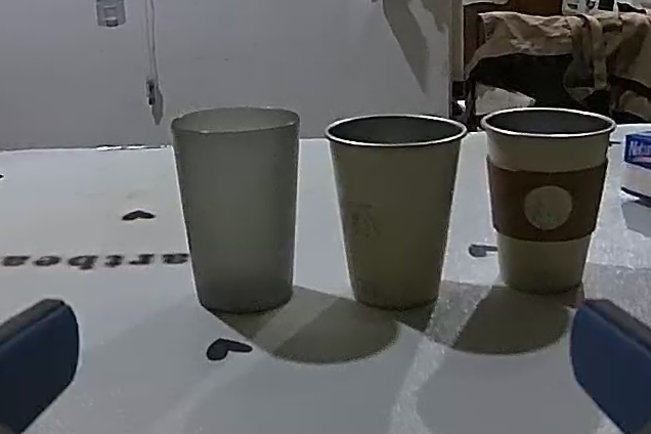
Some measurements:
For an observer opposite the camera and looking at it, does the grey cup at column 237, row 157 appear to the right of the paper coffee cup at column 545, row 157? Yes.
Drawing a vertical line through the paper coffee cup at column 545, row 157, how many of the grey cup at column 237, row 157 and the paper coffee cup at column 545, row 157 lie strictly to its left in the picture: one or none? One.
